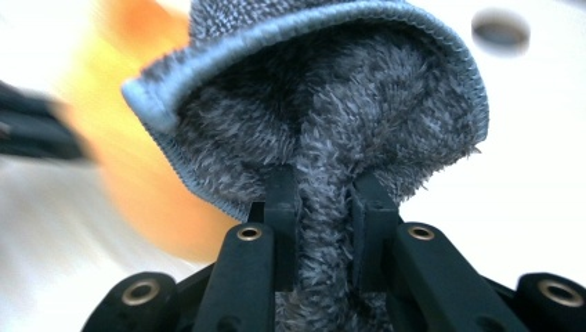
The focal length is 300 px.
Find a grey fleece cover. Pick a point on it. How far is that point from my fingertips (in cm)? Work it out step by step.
Where the fingertips would meet: at (316, 183), depth ≈ 11.2 cm
Grey fleece cover: at (331, 86), depth ≈ 8.6 cm
Forward = object depth - fingertip depth = 8.6 - 11.2 = -2.6 cm
Right of the fingertips ≈ 0.2 cm
Down from the fingertips ≈ -2.9 cm
Total distance = √(forward² + right² + down²) = √((-2.6)² + 0.2² + (-2.9)²) = 3.9 cm
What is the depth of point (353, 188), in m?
0.086
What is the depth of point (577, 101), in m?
0.245
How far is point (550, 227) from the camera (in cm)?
20.1
